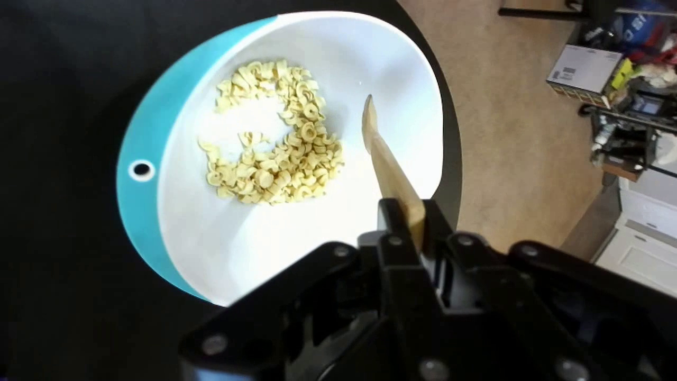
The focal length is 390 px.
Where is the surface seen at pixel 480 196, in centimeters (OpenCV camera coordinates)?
(75.2, 2.8, 209.0)

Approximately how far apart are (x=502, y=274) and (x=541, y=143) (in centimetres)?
241.8

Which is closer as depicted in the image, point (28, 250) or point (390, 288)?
point (390, 288)

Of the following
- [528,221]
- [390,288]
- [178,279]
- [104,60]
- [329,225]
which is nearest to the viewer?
[390,288]

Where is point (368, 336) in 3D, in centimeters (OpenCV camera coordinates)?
(0.7, 3.4, 9.1)

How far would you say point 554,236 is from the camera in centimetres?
284.7

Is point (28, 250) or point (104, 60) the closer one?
point (104, 60)

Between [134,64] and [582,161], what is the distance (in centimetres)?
291.0

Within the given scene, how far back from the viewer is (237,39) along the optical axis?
247 mm

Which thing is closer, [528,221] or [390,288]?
[390,288]

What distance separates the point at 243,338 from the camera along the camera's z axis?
86 mm

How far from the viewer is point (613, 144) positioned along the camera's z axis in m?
2.435

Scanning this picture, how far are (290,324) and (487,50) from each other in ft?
6.057

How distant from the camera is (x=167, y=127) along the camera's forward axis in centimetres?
24.3

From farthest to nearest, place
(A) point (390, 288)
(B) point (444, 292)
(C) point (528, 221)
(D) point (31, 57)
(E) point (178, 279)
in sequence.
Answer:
(C) point (528, 221), (D) point (31, 57), (E) point (178, 279), (B) point (444, 292), (A) point (390, 288)

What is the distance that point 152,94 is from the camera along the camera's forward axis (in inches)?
9.31

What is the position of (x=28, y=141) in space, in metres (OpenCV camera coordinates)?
(-0.266, -0.042, 0.331)

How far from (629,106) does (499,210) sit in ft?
2.991

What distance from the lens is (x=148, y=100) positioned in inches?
9.31

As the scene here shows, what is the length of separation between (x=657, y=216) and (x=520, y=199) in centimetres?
146.5

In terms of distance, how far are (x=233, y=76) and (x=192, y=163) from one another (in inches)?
3.77

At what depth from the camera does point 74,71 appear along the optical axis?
330mm

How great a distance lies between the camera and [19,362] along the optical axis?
0.405m
